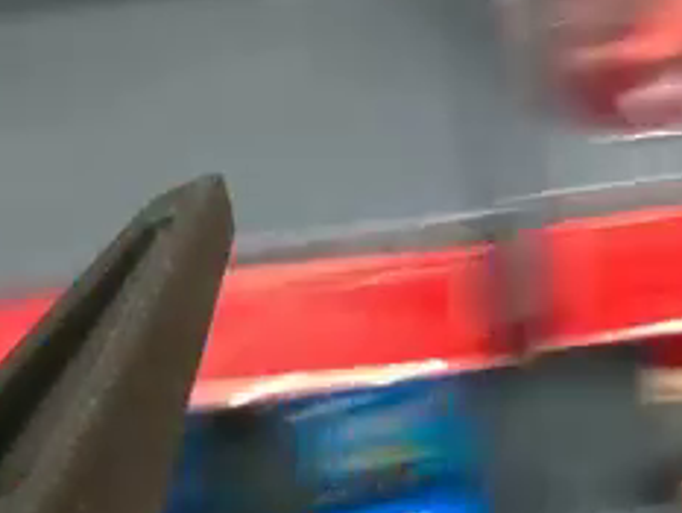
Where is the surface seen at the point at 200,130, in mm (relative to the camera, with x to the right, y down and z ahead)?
(-47, -44, 352)

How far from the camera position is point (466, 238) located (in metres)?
0.309

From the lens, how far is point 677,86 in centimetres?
29.9

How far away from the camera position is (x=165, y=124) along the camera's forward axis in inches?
14.08

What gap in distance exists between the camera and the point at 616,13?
0.947 ft

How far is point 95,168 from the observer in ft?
1.142

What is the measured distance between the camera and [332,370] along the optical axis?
1.045 feet

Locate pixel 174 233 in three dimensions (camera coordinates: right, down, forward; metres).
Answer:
(-0.018, -0.003, 0.116)

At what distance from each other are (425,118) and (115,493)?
25.9 cm

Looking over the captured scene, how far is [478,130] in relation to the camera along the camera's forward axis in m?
0.332

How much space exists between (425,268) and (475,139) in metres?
0.052

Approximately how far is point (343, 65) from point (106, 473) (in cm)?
28.7

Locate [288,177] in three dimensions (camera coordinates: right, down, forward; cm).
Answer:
(-1.6, -2.6, 33.0)

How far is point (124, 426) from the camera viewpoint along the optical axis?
9.7 cm

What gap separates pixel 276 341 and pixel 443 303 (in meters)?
0.055

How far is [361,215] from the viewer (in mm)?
316

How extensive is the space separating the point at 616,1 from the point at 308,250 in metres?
0.124
